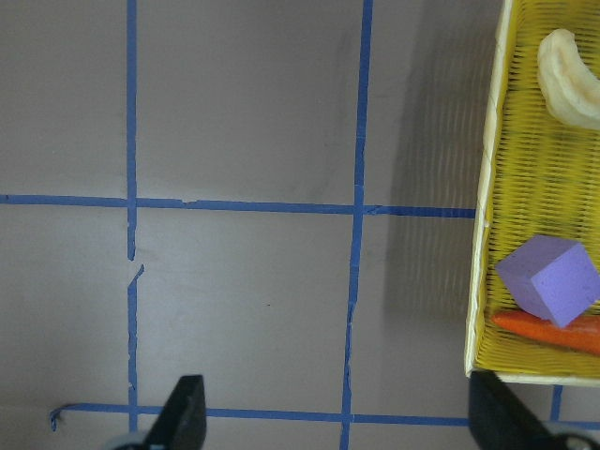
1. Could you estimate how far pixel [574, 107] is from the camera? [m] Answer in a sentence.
The scene depth at pixel [574, 107] is 0.402 m.
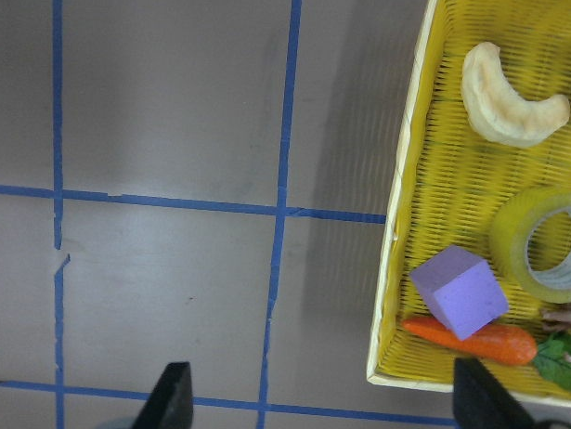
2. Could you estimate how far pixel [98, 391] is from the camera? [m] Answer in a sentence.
The scene depth at pixel [98, 391] is 0.517 m.
